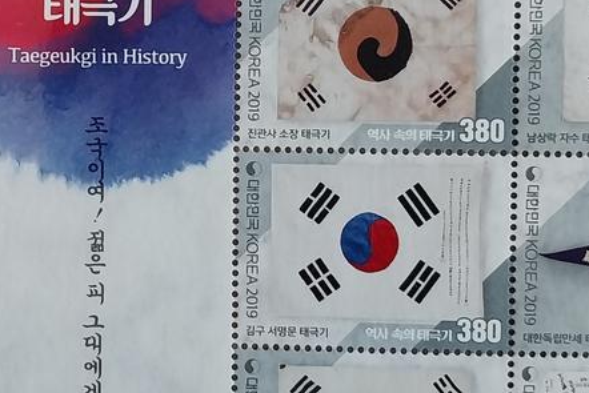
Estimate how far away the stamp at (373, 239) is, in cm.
18.8
